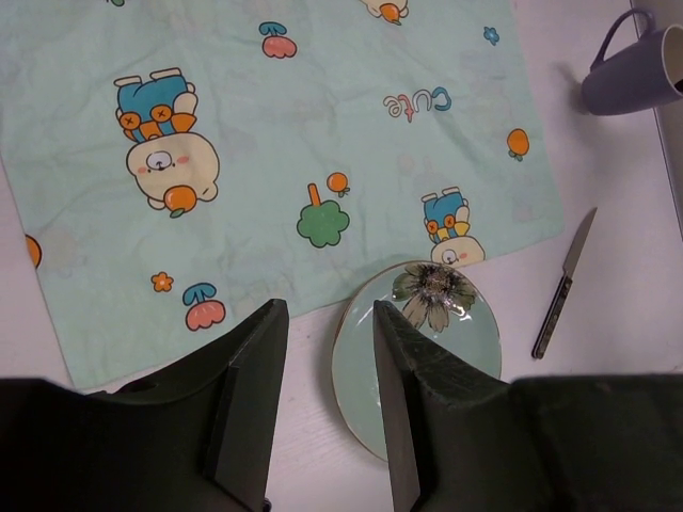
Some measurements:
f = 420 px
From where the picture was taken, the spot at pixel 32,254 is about 30cm away.
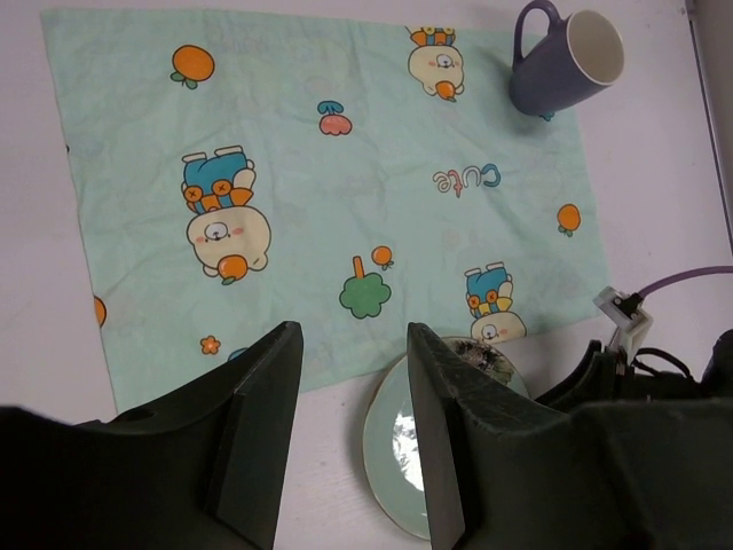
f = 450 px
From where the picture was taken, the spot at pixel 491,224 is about 50cm away.
